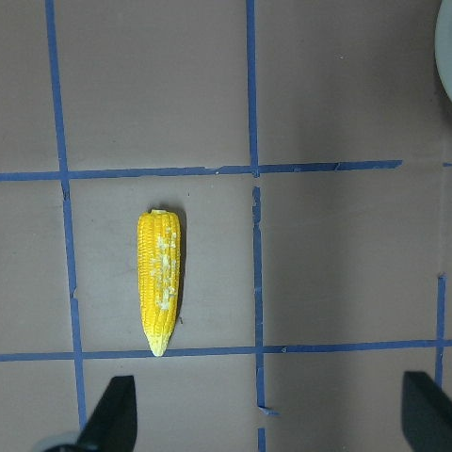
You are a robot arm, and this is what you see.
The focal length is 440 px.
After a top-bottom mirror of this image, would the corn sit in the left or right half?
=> left
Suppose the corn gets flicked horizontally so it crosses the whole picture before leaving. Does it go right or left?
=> right
